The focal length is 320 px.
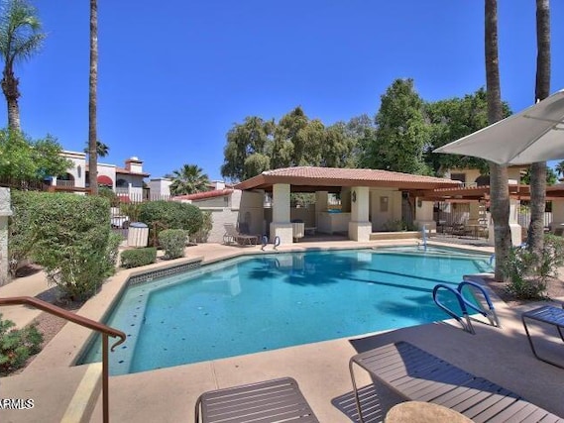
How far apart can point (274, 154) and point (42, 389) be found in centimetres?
3080

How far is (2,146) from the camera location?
11055 mm

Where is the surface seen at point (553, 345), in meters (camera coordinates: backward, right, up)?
(-4.57, 3.87, -1.91)

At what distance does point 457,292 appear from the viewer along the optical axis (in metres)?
5.27

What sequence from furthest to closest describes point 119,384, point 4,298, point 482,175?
point 482,175 > point 119,384 > point 4,298

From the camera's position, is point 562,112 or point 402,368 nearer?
point 402,368

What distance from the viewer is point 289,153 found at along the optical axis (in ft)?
107

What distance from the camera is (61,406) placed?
2.87 m

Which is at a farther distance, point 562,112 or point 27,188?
point 27,188

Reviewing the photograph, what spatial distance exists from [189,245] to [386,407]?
1543cm

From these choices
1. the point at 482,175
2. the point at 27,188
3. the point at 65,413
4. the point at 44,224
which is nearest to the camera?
the point at 65,413

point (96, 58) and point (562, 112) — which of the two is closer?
point (562, 112)

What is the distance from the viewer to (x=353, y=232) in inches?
777

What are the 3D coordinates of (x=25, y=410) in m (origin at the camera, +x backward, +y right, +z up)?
(-2.76, -2.25, -1.75)

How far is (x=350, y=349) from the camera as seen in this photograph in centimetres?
446

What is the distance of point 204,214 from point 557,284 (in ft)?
50.4

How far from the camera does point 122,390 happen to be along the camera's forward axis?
135 inches

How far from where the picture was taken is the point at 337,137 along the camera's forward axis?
34503 millimetres

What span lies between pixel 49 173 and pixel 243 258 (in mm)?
11912

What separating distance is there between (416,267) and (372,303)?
5371 millimetres

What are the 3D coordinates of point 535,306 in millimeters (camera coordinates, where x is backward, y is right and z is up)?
(-6322, 5009, -1876)

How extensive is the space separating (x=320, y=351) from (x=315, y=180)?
13621 millimetres

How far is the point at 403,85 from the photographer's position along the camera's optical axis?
27.9 metres
